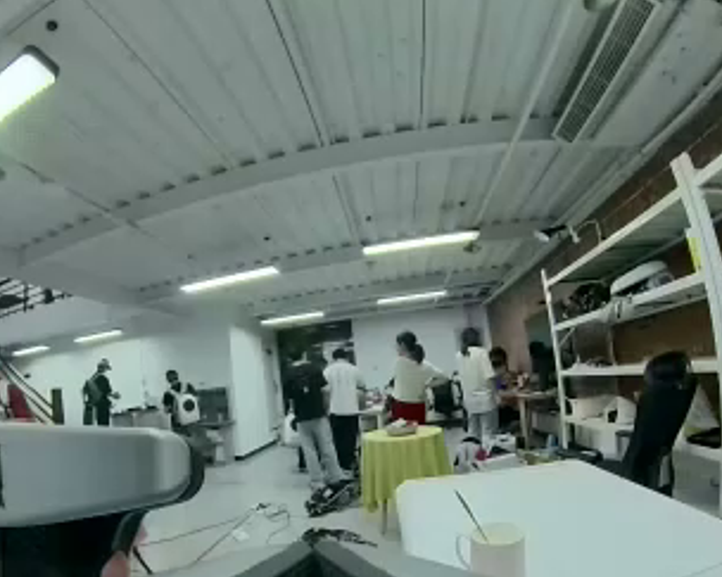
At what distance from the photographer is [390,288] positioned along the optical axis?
5.598 m

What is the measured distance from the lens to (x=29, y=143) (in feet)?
6.180

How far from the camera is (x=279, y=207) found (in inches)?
142.89

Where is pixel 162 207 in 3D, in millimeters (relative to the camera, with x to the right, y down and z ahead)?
(-1673, -755, 2859)

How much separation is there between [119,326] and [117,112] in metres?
3.691

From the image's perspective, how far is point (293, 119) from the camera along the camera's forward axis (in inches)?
97.50

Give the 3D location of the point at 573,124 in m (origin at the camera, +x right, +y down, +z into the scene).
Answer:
(1.481, -1.184, 2.369)

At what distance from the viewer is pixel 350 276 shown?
543.1 centimetres

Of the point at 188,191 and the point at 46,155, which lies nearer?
the point at 46,155

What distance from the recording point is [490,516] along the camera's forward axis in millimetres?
736

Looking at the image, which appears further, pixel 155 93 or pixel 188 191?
pixel 188 191

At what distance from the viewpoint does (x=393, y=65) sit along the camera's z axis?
2.142 meters

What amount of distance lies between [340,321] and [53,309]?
184.90 inches

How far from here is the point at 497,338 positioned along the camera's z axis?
5684 millimetres

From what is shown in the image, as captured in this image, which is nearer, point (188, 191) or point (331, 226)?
point (188, 191)

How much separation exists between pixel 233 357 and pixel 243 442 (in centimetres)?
133.9

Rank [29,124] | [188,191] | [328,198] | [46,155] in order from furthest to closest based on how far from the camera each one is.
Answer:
[328,198] > [188,191] > [46,155] > [29,124]

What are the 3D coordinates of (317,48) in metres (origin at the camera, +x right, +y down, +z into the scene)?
(-0.213, -1.376, 1.939)

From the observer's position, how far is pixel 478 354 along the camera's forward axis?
3794 millimetres

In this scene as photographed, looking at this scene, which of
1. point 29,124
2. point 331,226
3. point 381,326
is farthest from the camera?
point 381,326

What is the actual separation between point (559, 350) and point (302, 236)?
10.052 feet

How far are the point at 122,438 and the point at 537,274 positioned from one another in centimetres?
560.0

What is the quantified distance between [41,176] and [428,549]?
3193 millimetres
